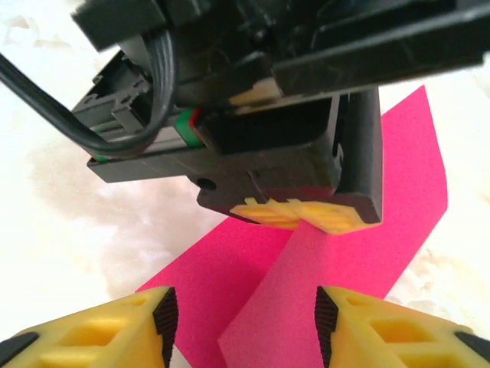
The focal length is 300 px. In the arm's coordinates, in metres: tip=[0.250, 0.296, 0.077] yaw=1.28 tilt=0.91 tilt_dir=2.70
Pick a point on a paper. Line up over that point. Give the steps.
Paper: at (218, 275)
Where the gripper would land: (220, 313)
Error right in the image: about -0.001 m
Error up in the image: about 0.018 m
Image right, in the arm's axes = (cos(yaw), sin(yaw)) = (cos(1.28), sin(1.28)) = (0.287, 0.958)
Image up, in the arm's axes = (-sin(yaw), cos(yaw)) = (-0.958, 0.287)
Move = error right * image right + error up * image up = -0.001 * (0.287, 0.958) + 0.018 * (-0.958, 0.287) = (-0.018, 0.004) m
New position = tip + move = (0.250, 0.296) + (-0.018, 0.004) = (0.232, 0.300) m
Length of the move = sqrt((-0.018)^2 + 0.004^2) = 0.018 m
Lined up before the move (within 0.02 m)? 0.018 < 0.02, so yes
